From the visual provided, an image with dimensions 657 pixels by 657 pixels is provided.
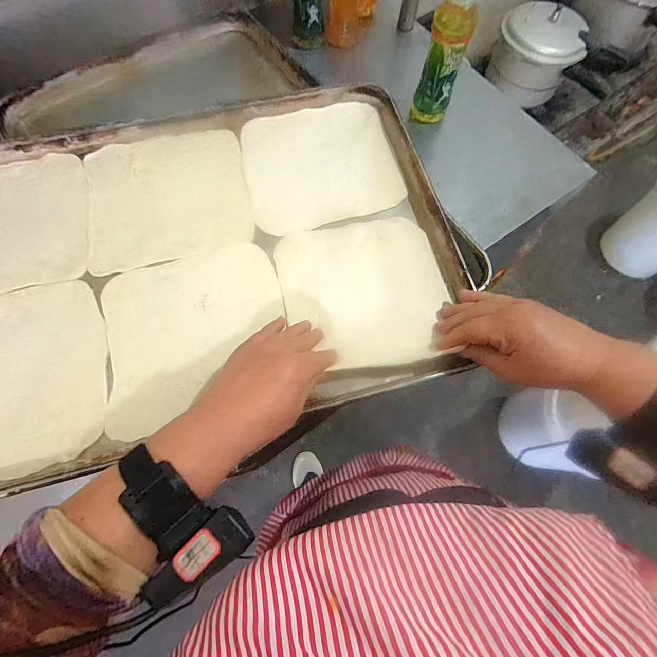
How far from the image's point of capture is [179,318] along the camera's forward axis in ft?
1.258

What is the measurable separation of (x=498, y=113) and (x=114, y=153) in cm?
69.4

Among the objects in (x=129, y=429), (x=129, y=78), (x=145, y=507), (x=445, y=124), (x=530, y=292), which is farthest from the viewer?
(x=530, y=292)

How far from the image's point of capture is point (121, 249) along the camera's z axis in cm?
41.4

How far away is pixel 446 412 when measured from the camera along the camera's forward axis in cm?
132.4

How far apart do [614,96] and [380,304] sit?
1.682 metres

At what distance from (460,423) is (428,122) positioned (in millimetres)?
1001

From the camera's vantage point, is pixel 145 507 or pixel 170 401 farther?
pixel 170 401

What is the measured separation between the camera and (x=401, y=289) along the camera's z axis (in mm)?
409

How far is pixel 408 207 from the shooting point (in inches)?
17.49

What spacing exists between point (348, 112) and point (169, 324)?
1.189ft

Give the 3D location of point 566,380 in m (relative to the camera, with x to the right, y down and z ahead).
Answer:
(0.190, 0.041, 0.289)

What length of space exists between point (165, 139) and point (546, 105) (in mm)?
1422

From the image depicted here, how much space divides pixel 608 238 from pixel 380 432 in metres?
1.298

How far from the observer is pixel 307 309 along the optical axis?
39.4cm

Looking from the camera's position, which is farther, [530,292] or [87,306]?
[530,292]

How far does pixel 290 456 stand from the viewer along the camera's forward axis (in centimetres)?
125.2

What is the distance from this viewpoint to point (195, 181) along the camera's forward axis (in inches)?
17.67

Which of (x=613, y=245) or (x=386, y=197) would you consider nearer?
(x=386, y=197)

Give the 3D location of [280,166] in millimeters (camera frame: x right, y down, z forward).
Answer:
(-60, -204, 454)

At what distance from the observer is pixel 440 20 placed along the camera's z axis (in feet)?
1.910

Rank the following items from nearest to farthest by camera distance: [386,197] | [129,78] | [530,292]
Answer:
[386,197] → [129,78] → [530,292]

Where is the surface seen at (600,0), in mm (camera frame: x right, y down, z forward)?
(911, -1101, 1212)
